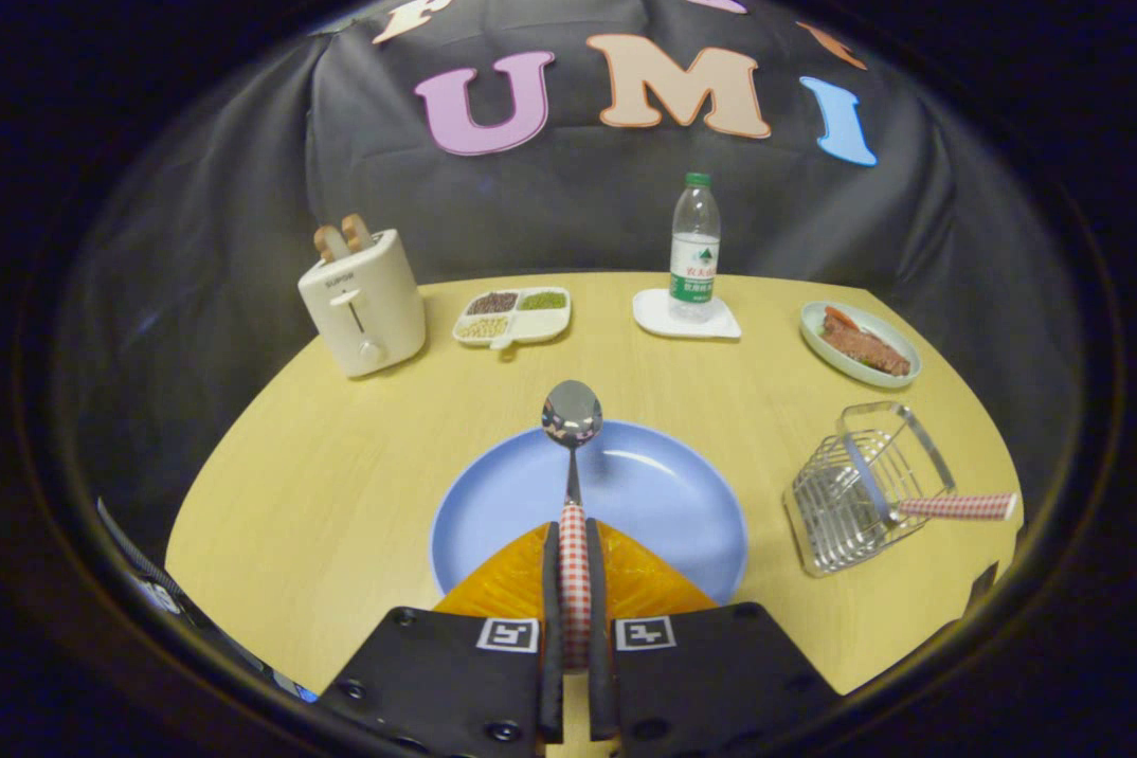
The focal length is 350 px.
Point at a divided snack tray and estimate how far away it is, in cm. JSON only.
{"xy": [534, 325], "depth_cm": 44.0}
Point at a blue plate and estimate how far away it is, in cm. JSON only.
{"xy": [656, 491], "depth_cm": 24.8}
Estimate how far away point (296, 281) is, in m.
0.626
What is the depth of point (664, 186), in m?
0.540
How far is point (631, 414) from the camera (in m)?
0.327
